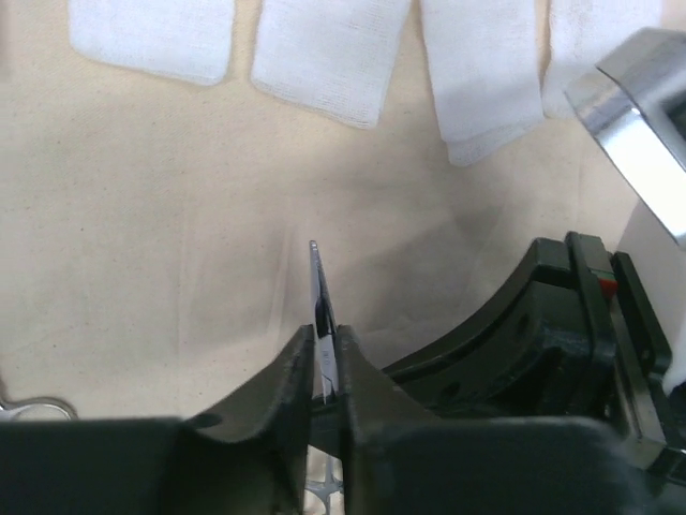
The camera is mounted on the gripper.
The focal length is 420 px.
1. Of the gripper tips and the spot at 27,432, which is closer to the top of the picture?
the gripper tips
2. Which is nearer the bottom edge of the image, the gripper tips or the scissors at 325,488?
the scissors at 325,488
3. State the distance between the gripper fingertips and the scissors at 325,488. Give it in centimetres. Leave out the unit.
11.2
